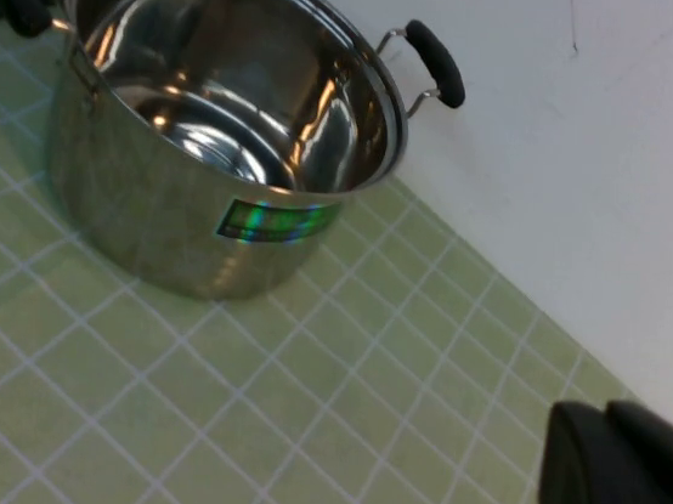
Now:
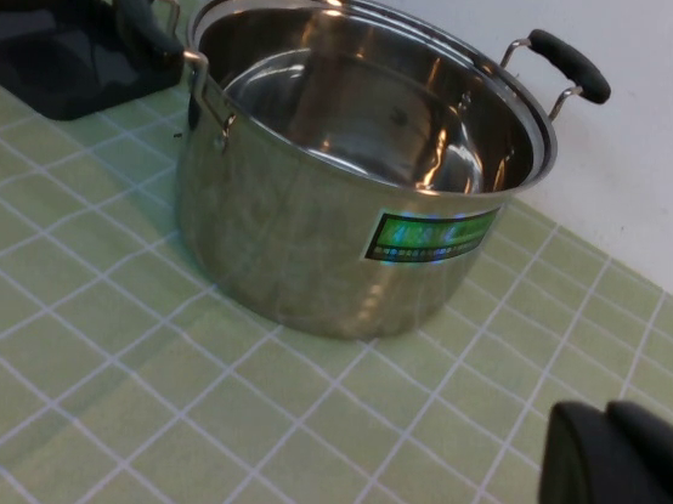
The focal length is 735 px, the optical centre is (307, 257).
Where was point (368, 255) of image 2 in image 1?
[220, 232]
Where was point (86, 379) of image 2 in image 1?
out of view
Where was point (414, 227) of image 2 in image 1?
[264, 213]
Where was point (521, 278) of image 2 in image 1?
[373, 249]
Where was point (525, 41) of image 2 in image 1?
[402, 31]
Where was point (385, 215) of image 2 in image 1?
[236, 201]
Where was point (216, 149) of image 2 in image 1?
[84, 110]
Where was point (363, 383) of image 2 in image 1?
[208, 341]
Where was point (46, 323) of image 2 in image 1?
out of view
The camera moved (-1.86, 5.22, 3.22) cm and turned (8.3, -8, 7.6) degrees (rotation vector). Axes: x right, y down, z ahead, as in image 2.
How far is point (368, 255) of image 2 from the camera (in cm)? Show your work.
In image 1: (220, 232)
Lens distortion: small
Corrected for the turn = (220, 232) rotated by (-8.3, 8, -7.6) degrees = (327, 343)
Parallax in y = 343 - 255 = 88 px
Pixels from centre = 343 - 257 = 86 px
Depth = (focal length × move down - pixels from centre × move ahead) / parallax = (735 × 5.22 - 86 × 3.22) / 88 = (3836.7 - 276.92) / 88 = 3559.78 / 88 = 40.5 cm
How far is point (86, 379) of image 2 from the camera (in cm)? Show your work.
In image 1: out of view, so can't triangulate
Estimated depth ≈ 37.5 cm
